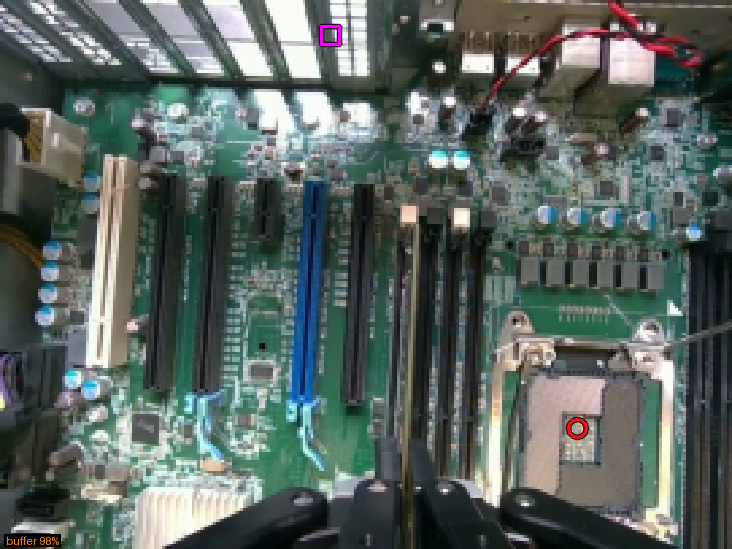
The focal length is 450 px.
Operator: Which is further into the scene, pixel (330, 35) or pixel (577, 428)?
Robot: pixel (577, 428)
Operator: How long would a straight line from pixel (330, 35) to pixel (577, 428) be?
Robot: 18.1 cm
